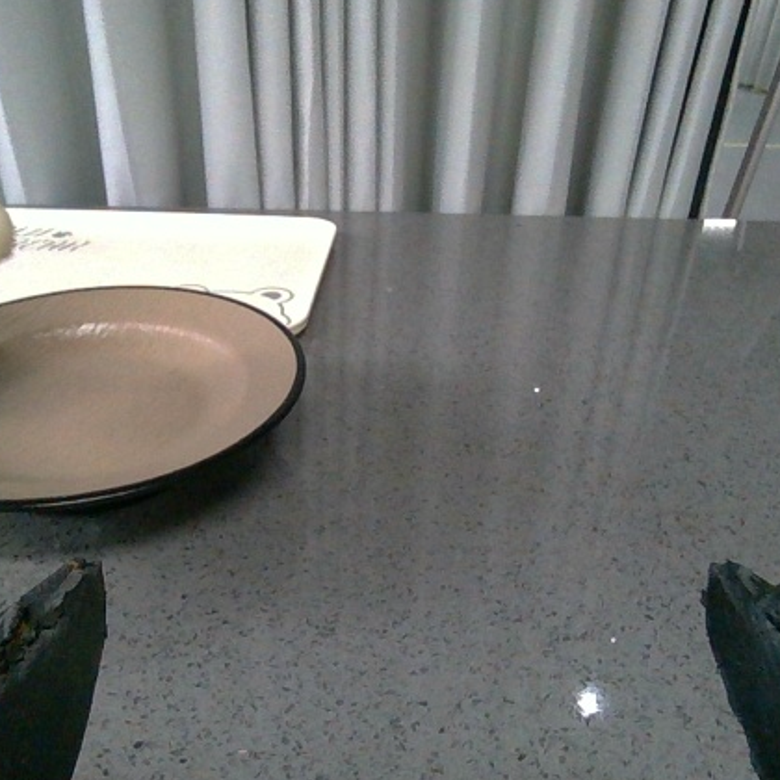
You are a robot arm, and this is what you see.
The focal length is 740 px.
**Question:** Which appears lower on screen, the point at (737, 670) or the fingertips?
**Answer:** The point at (737, 670) is lower in the picture.

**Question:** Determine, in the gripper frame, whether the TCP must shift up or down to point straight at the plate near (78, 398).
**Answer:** It's down.

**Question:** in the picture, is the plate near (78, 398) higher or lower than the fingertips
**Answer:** In the picture, the plate near (78, 398) appears higher than the fingertips.

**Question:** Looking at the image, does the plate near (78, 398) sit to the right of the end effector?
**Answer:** nope

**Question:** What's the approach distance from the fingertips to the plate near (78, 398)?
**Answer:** 27.9 centimetres ahead.

